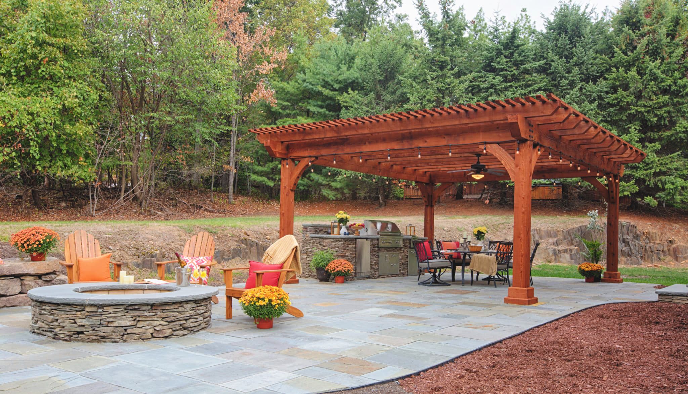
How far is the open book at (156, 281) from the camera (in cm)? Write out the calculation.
Edge pixels: (144, 280), (169, 282)
Real size ≈ 27.2 cm
Size in pixels = √((169 − 144)² + (282 − 280)²) = 25 px
Focal length ≈ 520 px
Depth = focal length × real size ÷ size in pixels = 520 × 27.2 ÷ 25 = 565.8 cm
